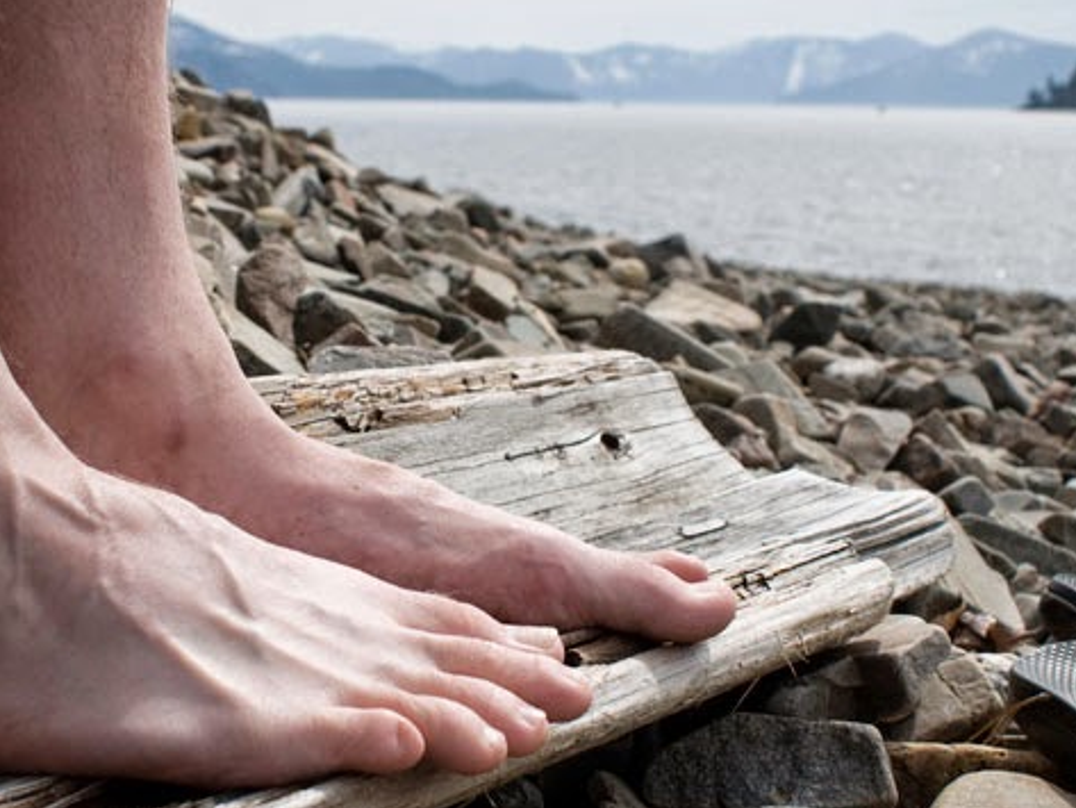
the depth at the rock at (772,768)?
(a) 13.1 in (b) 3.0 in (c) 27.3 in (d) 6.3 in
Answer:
(c) 27.3 in
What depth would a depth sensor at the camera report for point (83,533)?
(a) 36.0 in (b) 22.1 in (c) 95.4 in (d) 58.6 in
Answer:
(b) 22.1 in
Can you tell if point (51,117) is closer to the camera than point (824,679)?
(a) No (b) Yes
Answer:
(b) Yes
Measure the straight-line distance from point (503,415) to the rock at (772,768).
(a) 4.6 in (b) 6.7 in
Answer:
(b) 6.7 in
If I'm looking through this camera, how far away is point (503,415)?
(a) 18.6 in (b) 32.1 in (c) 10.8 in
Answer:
(b) 32.1 in
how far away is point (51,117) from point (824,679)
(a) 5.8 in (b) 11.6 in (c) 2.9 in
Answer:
(b) 11.6 in
